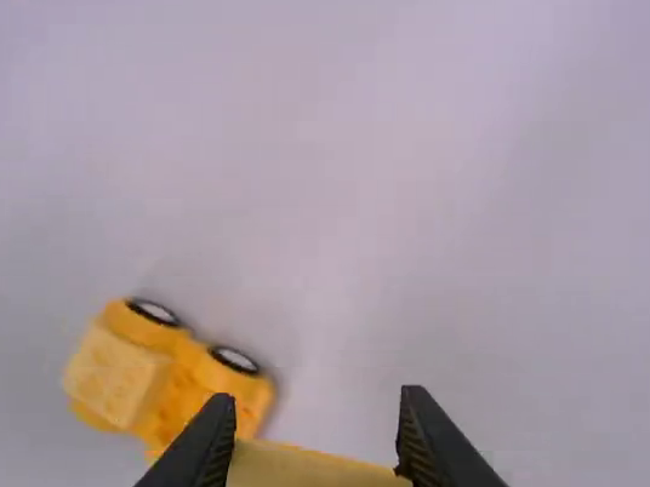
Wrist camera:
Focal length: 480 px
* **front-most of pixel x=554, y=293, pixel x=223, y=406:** pixel x=223, y=406
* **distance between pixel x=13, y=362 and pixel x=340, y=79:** 9 inches
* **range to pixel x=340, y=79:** 10 inches
